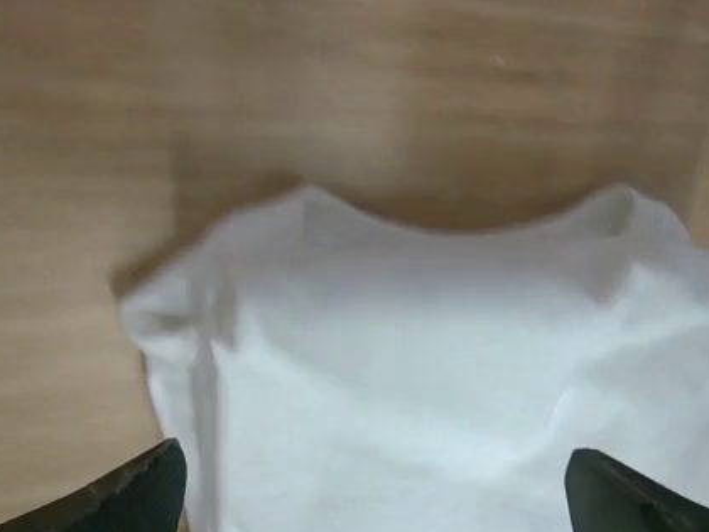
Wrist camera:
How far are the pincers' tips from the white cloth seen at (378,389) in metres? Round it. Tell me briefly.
About 0.09 metres.
